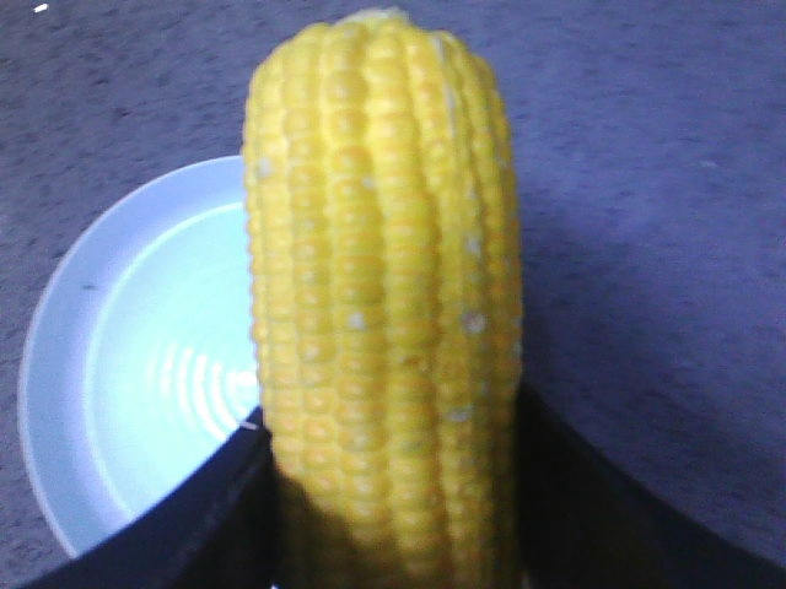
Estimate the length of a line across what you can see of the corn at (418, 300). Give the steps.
Actual size ≈ 4.4 cm
Edge pixels: (253, 310), (521, 294)
Apparent size = √((521 - 253)² + (310 - 294)²) = 268 px
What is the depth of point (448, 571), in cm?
8.7
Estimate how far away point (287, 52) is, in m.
0.098
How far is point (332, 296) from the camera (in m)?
0.086
